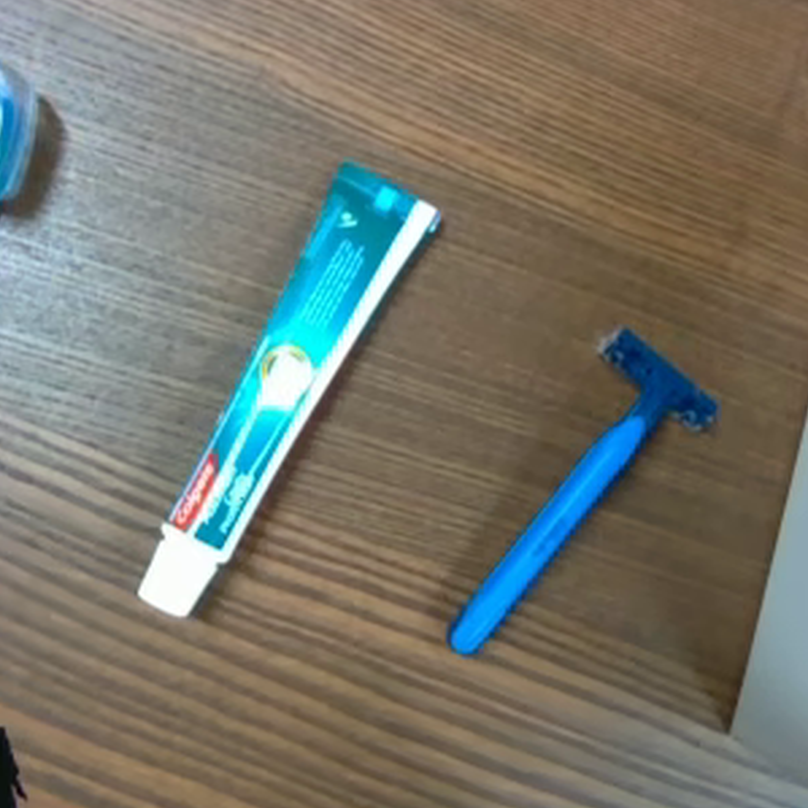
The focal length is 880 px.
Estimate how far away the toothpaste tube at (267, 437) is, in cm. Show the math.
Real size ≈ 14.1 cm
Edge pixels: (179, 615), (393, 187)
Size in pixels = sqrt((393 - 179)^2 + (615 - 187)^2) = 479 px
Depth = focal length * real size / size in pixels = 880 * 14.1 / 479 = 25.9 cm
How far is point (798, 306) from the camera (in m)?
0.29
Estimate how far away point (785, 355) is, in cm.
29.2
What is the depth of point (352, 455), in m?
0.27
